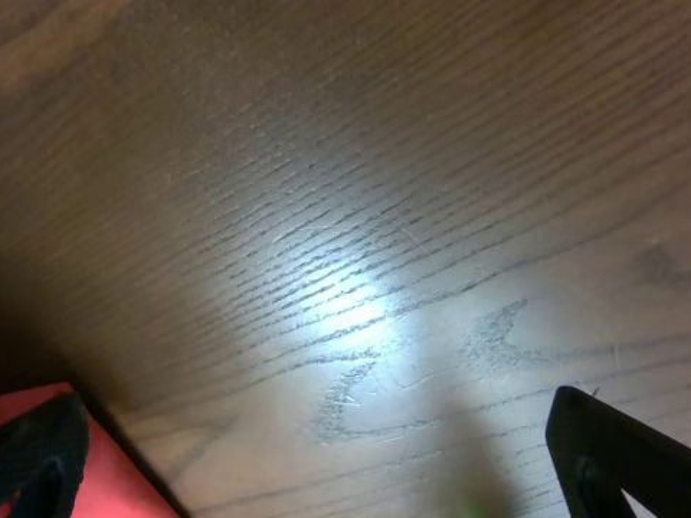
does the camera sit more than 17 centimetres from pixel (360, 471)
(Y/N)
Y.

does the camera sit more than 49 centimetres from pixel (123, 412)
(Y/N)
N.

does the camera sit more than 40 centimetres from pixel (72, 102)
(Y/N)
N.

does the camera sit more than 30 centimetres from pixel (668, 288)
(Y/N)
N.

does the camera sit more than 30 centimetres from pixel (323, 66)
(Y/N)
N.

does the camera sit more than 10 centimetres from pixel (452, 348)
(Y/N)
Y.

